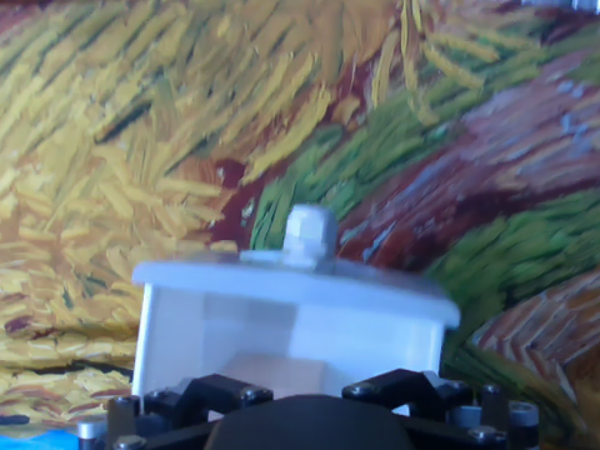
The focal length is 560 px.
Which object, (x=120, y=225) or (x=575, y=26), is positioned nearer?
(x=575, y=26)

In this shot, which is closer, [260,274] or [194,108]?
[260,274]

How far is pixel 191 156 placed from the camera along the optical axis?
48.1cm

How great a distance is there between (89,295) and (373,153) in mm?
274

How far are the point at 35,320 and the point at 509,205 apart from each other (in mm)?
416

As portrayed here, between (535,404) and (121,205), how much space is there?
37.7cm

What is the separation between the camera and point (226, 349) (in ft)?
1.24

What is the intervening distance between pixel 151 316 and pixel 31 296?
26.2 centimetres

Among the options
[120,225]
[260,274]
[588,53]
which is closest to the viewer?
[260,274]

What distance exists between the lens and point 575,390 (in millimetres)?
443

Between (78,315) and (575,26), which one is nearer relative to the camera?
(575,26)

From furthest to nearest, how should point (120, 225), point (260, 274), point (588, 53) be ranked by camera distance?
point (120, 225) → point (588, 53) → point (260, 274)

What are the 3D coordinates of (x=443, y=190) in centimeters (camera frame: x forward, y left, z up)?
(45.2, -11.6, 2.8)

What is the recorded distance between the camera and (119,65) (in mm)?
486

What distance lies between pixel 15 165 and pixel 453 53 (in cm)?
38.5

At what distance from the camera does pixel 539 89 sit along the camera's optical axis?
0.44m

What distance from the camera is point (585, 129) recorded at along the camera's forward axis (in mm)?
434

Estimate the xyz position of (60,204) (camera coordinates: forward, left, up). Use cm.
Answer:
(50.0, 20.8, 1.8)

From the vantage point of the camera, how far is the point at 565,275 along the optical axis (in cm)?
44.1

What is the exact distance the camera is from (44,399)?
50.8 cm

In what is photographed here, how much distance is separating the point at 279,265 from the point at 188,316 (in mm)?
80

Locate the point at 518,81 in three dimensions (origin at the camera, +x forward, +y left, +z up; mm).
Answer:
(440, -172, 113)

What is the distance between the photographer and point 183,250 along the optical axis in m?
0.48
